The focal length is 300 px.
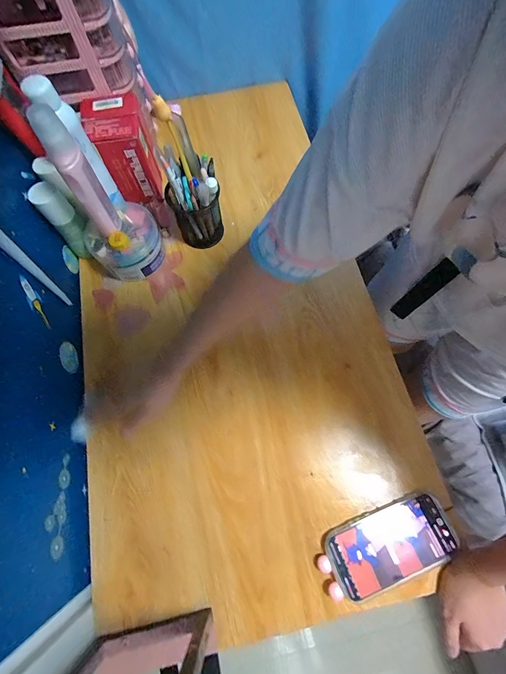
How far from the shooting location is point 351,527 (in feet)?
1.362

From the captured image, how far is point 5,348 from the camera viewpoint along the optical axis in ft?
1.392

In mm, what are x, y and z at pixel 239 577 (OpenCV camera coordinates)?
(-18, 324, 406)

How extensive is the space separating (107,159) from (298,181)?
16.10 inches

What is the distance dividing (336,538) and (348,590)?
57mm

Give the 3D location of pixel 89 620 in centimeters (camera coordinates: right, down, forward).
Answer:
(-21.4, 37.3, 39.6)

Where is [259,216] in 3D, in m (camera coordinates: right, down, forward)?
(0.013, -0.240, 0.600)

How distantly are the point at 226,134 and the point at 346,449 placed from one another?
701 millimetres

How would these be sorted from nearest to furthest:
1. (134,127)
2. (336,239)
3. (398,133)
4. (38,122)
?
(398,133)
(336,239)
(38,122)
(134,127)

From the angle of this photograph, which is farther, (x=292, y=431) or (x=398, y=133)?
(x=292, y=431)

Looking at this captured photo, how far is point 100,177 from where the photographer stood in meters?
0.506

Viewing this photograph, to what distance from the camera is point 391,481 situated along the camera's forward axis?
0.440 metres

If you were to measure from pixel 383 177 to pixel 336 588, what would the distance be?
18.54 inches

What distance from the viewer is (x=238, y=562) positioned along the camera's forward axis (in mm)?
412

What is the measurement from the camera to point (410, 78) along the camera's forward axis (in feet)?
0.556

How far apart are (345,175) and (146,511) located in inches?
19.09

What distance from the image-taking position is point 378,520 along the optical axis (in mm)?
418

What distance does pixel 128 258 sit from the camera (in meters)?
0.515

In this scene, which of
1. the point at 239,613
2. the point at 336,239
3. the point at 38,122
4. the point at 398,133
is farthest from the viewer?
the point at 239,613

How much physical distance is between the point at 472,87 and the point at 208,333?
418 mm

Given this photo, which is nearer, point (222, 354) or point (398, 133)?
point (398, 133)

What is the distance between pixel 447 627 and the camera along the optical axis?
374 mm

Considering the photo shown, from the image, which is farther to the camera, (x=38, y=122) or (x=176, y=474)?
(x=176, y=474)
